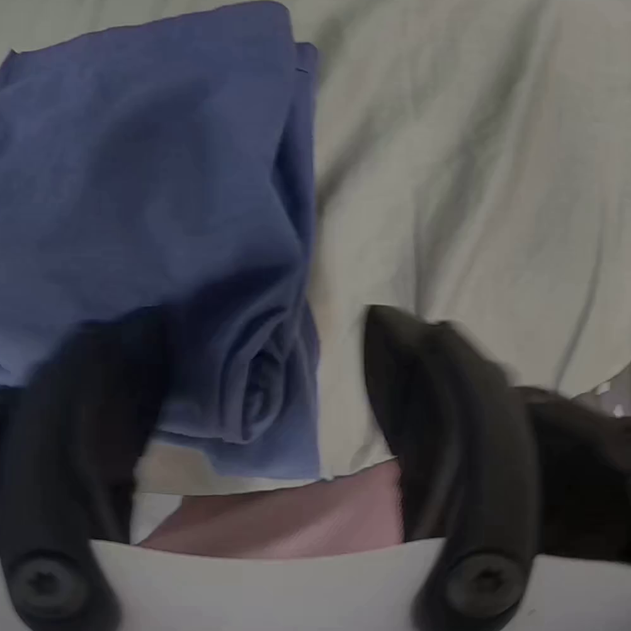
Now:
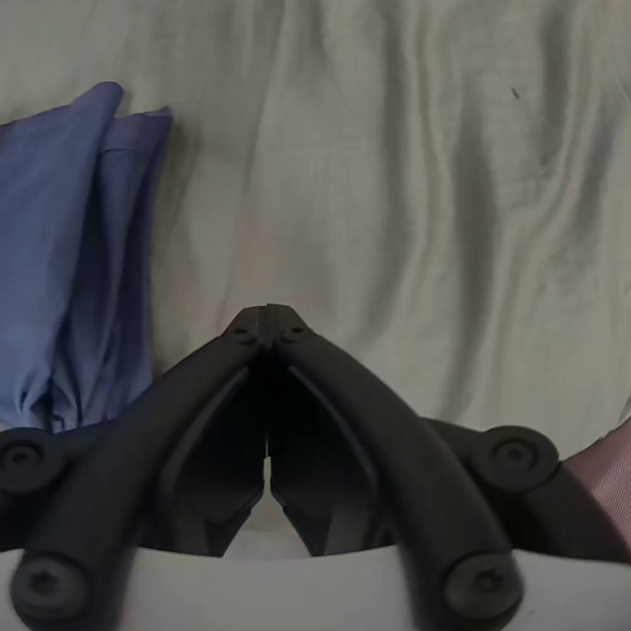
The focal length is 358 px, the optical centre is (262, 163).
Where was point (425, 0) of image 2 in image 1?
[195, 9]
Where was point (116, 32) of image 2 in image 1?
out of view
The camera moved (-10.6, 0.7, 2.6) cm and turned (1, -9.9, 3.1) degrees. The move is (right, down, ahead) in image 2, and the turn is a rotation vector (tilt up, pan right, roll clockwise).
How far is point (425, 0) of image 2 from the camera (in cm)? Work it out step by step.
In image 1: (195, 9)
Lens distortion: too large to triangulate
Depth ≈ 18.3 cm
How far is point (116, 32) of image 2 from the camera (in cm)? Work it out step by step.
In image 1: out of view, so can't triangulate
Depth ≈ 23.4 cm
